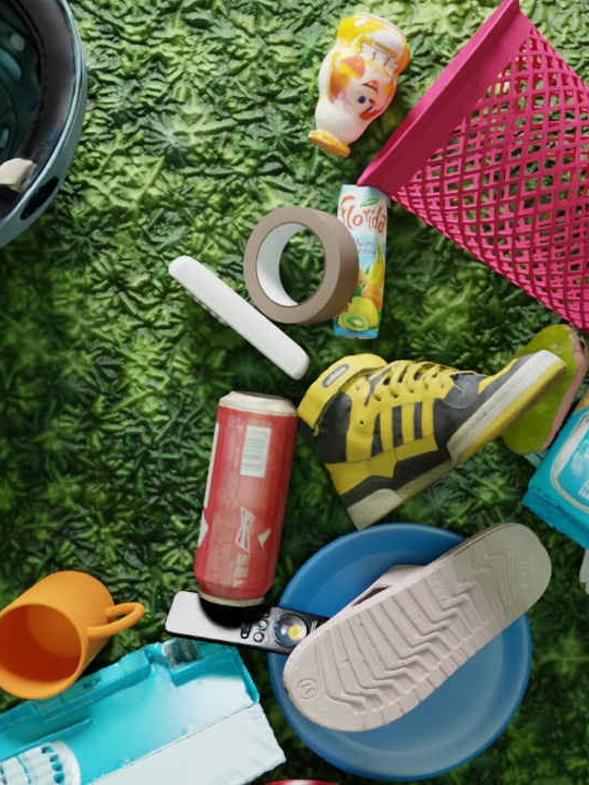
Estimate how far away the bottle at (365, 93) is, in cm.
80.8
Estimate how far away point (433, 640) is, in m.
0.785
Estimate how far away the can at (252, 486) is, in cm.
82.4
